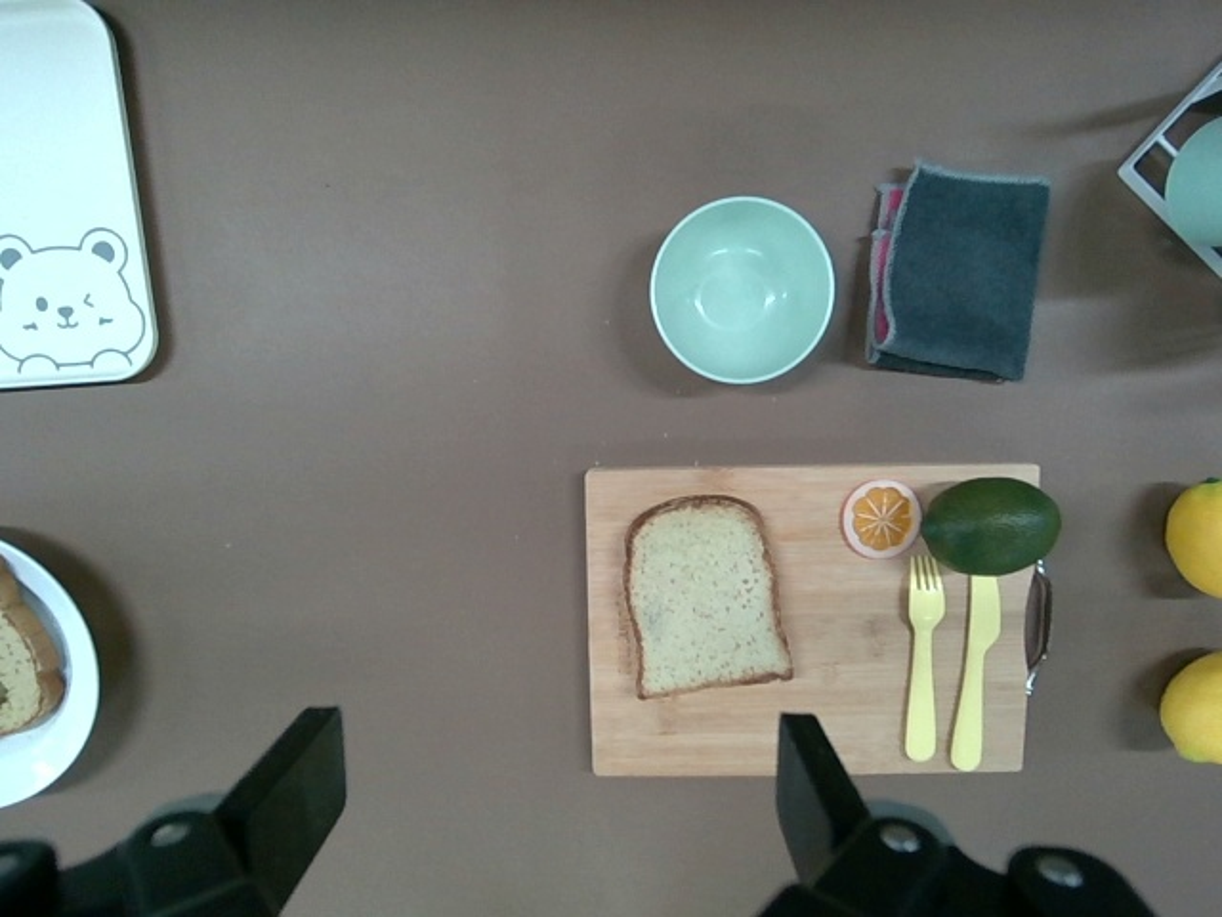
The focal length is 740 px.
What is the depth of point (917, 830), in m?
0.10
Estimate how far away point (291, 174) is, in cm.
53.3
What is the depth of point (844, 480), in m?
0.53
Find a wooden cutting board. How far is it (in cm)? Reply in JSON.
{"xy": [842, 600], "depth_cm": 54.5}
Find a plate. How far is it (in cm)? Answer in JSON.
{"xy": [41, 753], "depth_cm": 56.5}
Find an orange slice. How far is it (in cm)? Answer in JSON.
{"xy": [881, 516], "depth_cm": 53.2}
